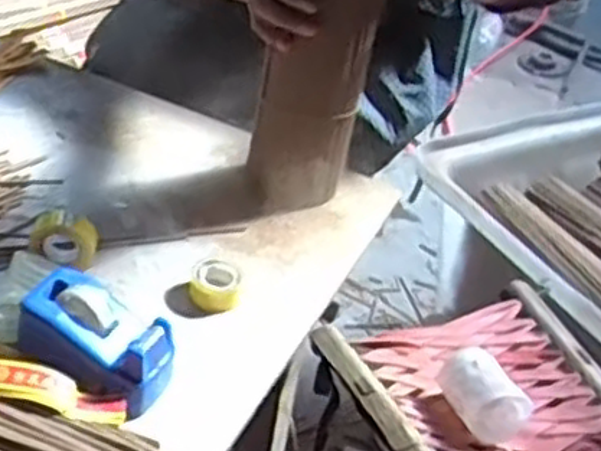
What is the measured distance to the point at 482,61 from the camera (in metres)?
1.949

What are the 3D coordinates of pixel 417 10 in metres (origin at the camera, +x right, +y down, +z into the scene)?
(0.127, -0.241, 1.049)

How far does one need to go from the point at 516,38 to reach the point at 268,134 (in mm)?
1496

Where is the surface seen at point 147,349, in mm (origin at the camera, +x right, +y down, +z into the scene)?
(-96, 77, 568)

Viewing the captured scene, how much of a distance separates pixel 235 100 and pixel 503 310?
33.0 cm

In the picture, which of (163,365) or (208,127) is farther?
(208,127)

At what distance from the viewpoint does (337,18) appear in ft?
2.264

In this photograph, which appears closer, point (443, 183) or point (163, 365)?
point (163, 365)

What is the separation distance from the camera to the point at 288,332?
667 mm

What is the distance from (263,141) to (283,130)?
0.098 feet

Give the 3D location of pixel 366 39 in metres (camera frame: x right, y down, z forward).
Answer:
(0.048, -0.142, 0.709)

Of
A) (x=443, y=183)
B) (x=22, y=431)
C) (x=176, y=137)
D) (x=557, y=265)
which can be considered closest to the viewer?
(x=22, y=431)

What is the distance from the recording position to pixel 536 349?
2.876ft

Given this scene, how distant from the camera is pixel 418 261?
4.699 feet

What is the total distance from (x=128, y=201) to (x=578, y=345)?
0.435 meters

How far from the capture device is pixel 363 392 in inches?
31.82

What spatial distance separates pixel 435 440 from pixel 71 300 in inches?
13.87

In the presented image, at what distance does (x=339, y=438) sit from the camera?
1.145 m

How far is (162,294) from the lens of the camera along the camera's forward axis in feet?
2.212

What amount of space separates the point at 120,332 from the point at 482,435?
348 millimetres

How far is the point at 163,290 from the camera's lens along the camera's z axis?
0.678 m

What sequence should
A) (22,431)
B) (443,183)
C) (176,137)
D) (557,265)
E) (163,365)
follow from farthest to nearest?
1. (443,183)
2. (557,265)
3. (176,137)
4. (163,365)
5. (22,431)

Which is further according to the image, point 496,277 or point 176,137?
point 496,277
